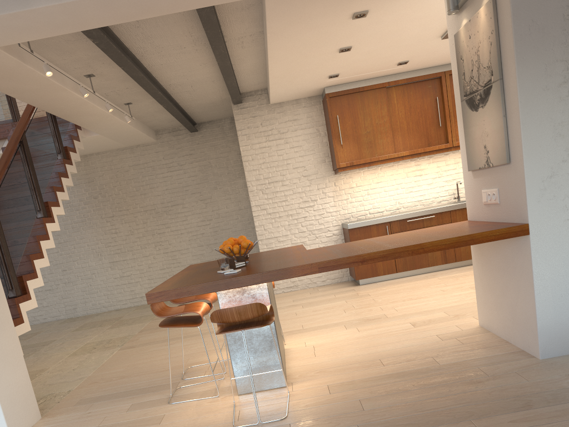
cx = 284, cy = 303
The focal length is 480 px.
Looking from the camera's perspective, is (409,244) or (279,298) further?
(279,298)

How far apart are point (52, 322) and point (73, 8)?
7123 mm

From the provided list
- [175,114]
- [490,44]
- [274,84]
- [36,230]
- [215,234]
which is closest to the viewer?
[490,44]

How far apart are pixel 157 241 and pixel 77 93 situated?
3.97 meters

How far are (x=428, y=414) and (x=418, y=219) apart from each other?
464 centimetres

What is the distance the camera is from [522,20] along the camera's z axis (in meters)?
2.86

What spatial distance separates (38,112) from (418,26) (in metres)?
4.54

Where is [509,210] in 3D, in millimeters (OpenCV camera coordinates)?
(1536, -638, 3311)

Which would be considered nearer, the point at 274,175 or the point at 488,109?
the point at 488,109

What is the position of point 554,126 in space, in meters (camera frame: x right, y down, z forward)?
(1.66, -1.09, 2.98)

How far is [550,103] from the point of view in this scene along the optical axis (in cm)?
295

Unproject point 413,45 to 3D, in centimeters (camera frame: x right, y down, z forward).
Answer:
(145, -292, 548)

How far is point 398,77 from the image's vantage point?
264 inches

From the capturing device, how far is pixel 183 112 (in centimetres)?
754

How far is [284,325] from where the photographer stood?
5.53 meters

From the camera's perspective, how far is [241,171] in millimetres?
8816

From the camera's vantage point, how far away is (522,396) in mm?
2784

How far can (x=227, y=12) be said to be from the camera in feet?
14.0

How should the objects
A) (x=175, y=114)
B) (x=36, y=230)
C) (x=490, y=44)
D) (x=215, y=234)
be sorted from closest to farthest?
(x=490, y=44)
(x=36, y=230)
(x=175, y=114)
(x=215, y=234)

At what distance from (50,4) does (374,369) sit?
10.5 ft

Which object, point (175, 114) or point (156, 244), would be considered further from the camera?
point (156, 244)

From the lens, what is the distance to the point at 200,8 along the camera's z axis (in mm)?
3749

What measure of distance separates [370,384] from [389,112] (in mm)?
4830
